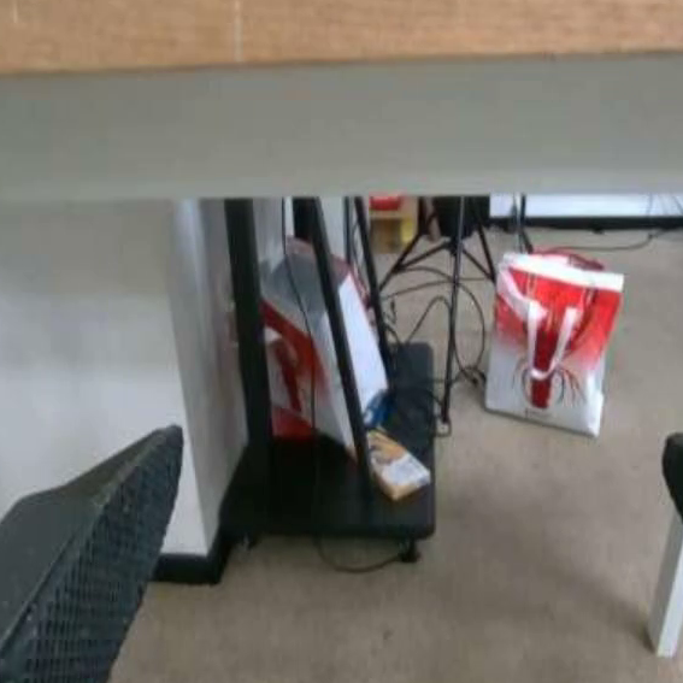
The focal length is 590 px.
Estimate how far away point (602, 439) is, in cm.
148.1
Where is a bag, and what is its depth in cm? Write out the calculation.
Location: (555, 307)
Opposite edges: (494, 330), (604, 348)
Size in pixels = √((604 − 494)² + (348 − 330)²) = 111 px
True size ≈ 26.6 cm
Distance = focal length × true size / size in pixels = 590 × 26.6 / 111 = 141.4 cm
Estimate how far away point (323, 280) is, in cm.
102.4
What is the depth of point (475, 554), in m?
1.176
